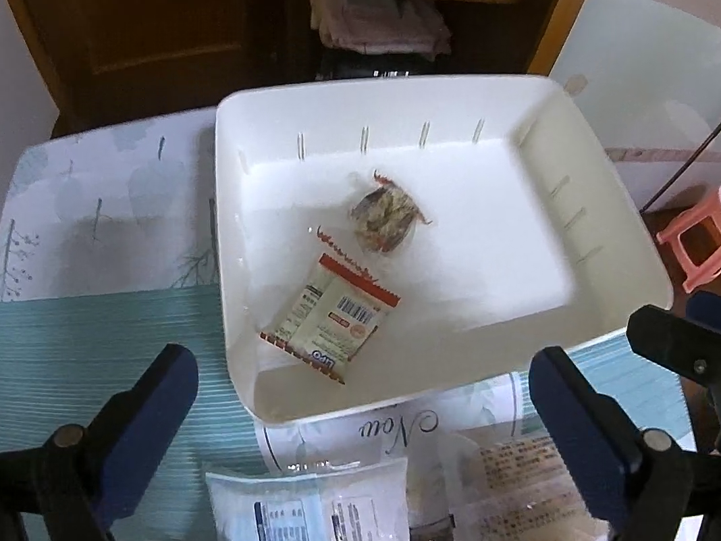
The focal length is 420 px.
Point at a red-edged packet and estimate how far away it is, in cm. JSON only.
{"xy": [331, 327], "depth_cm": 29.7}
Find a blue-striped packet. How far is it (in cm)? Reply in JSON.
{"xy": [293, 540], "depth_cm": 20.0}
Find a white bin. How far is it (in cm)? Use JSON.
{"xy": [618, 217], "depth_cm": 29.7}
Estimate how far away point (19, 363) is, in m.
0.267
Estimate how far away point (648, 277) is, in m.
0.267
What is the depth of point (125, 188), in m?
0.362
